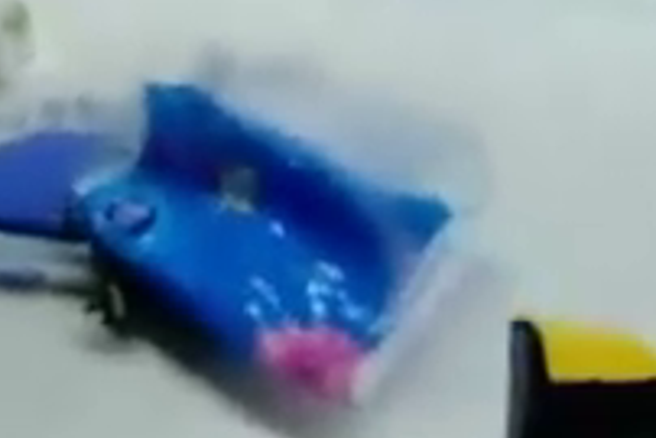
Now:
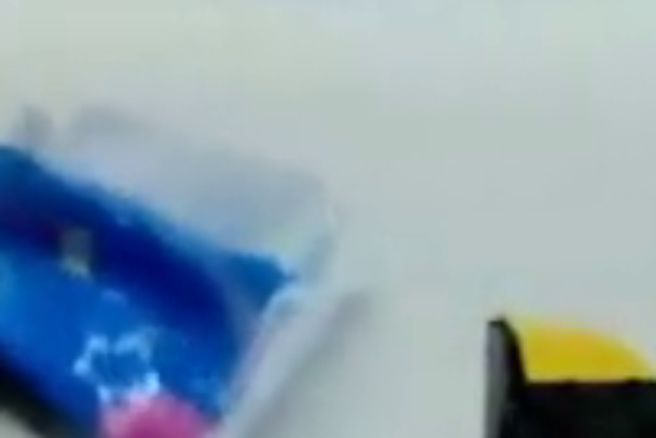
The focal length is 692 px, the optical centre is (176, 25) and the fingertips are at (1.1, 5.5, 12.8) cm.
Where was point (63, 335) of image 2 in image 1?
[222, 265]
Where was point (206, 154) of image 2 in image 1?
[366, 108]
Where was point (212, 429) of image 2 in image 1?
[367, 357]
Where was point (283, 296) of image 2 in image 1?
[443, 234]
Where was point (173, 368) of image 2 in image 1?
[331, 298]
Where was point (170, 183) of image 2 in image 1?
[337, 130]
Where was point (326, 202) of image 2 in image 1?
[482, 158]
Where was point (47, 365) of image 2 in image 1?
[204, 291]
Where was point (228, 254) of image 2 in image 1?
[392, 194]
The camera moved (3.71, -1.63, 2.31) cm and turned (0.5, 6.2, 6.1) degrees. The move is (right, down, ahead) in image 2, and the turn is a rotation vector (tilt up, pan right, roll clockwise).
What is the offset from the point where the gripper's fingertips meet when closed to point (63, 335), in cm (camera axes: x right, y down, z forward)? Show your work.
Same point in image 1: (222, 265)
Lens distortion: too large to triangulate
Depth by eye ~ 20.2 cm
Right of the camera ~ -3.6 cm
Down from the camera ~ 9.9 cm
From the fingertips = (right, down, depth) - fingertips = (-3.6, 9.9, 20.2) - (1.1, 5.5, 12.8) = (-4.7, 4.4, 7.4) cm
If I closed now, would that point be between the fingertips? no
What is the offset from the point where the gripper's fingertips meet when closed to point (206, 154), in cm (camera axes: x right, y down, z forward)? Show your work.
Same point in image 1: (366, 108)
Lens distortion: too large to triangulate
Depth by eye ~ 21.9 cm
Right of the camera = (x - centre x) * depth / focal length = (206 - 176) * 21.9 / 692 = 0.9 cm
Down from the camera = (y - centre y) * depth / focal length = (154 - 25) * 21.9 / 692 = 4.1 cm
From the fingertips = (right, down, depth) - fingertips = (0.9, 4.1, 21.9) - (1.1, 5.5, 12.8) = (-0.2, -1.4, 9.1) cm
If I closed now, would that point be between the fingertips? no
